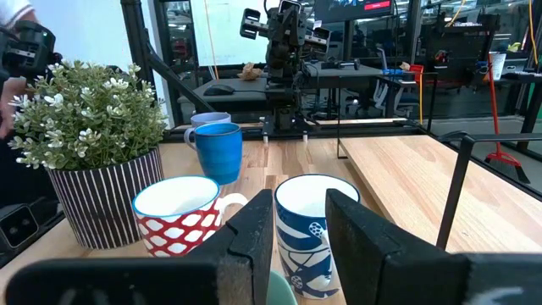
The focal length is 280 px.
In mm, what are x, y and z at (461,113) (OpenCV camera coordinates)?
(2366, -502, 3475)

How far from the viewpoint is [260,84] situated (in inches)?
48.34

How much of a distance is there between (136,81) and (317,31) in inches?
14.90

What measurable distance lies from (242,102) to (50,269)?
0.987 metres

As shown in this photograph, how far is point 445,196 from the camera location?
0.366m

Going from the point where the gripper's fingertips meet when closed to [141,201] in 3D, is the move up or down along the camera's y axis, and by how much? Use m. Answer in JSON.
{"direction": "down", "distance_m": 0.030}

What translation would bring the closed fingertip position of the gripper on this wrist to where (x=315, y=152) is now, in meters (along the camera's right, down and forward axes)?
(0.084, -0.021, 0.558)

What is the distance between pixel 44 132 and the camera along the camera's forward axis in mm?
298

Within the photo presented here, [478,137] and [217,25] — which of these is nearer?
[478,137]

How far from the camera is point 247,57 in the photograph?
3111 mm

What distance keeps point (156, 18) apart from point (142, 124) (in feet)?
10.704

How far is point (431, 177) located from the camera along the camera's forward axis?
422mm

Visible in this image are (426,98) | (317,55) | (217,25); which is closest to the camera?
(317,55)

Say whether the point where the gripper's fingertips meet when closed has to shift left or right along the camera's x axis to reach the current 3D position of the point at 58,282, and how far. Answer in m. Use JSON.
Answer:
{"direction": "left", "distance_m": 0.039}

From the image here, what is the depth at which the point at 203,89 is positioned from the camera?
116.5 cm

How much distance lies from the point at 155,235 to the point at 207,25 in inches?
126.82

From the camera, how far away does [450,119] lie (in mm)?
3504

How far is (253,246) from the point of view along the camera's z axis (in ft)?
0.204

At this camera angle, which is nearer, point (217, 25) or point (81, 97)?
point (81, 97)

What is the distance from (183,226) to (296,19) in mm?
410

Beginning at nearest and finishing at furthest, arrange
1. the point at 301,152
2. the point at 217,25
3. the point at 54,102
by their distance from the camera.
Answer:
the point at 54,102, the point at 301,152, the point at 217,25

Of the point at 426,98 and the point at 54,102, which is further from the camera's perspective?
the point at 426,98

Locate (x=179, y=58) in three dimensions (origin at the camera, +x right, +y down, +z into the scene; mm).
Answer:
(-1142, -1126, 3232)

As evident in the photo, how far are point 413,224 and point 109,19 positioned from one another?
2.652 meters

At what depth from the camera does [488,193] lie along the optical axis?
371mm

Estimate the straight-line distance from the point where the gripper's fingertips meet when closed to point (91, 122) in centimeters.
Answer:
29.4

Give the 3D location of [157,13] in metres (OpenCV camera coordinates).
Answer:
(-1.326, -1.555, 3.021)
